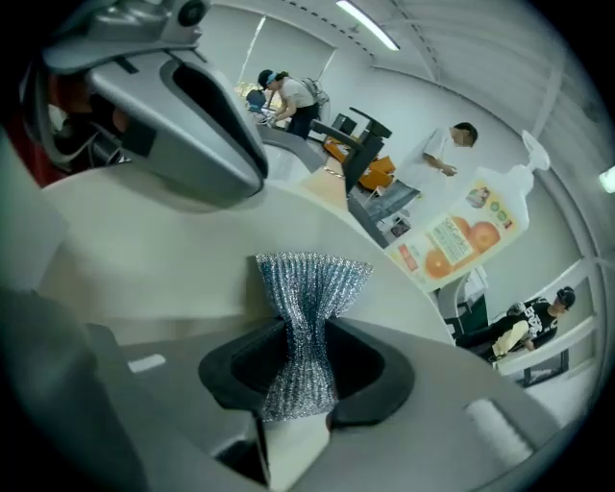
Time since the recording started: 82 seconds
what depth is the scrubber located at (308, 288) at 101 millimetres
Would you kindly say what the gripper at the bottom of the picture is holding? A shiny silvery-blue scrubber
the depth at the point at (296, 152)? 437 millimetres
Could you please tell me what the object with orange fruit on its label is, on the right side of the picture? A white pump bottle
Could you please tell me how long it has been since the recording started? 82 seconds
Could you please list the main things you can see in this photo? Robot grippers, a shiny scrubber, a pump bottle, a table, people
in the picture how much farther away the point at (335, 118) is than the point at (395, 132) 800 millimetres
